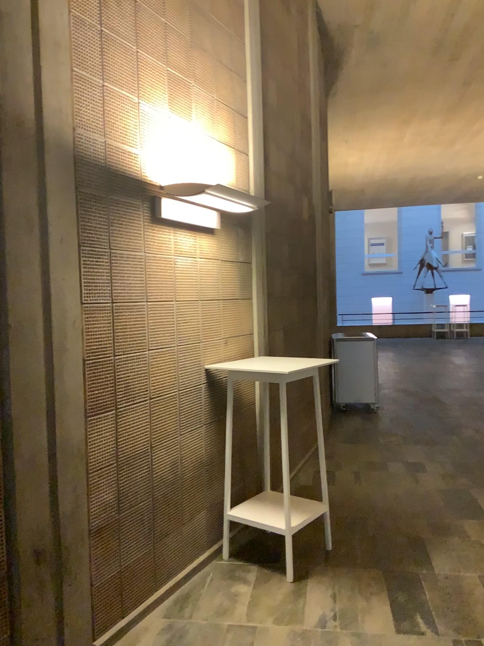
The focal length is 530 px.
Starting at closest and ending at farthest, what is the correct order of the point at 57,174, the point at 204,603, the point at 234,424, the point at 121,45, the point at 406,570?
the point at 57,174 < the point at 121,45 < the point at 204,603 < the point at 406,570 < the point at 234,424

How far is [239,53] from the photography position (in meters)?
3.75

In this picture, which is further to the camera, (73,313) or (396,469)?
(396,469)

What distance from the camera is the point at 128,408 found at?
2.63 metres

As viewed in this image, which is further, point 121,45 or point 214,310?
point 214,310

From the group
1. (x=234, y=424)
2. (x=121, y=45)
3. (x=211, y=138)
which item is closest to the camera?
(x=121, y=45)

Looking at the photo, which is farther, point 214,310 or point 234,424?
point 234,424

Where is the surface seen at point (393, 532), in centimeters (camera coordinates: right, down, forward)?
(100, 142, 351)

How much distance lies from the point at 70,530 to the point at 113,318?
0.94 m

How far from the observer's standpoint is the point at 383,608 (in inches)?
105

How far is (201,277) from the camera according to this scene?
3.26 m

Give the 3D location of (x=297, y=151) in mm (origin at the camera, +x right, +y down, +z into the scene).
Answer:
(512, -1488, 4840)

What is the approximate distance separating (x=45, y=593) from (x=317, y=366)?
1.88 m

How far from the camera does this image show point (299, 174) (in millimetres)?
4844

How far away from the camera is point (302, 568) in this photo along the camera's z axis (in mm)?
3078

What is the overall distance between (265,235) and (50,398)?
2507 millimetres

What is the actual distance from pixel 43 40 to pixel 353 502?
3.53m

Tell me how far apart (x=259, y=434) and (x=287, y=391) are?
587 mm

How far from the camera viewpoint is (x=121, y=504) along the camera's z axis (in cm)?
257

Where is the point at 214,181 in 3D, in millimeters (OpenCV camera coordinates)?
(-170, -857, 3416)

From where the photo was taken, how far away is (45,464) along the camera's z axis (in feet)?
7.06

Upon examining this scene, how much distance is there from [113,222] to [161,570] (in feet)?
6.00

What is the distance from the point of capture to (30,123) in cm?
209
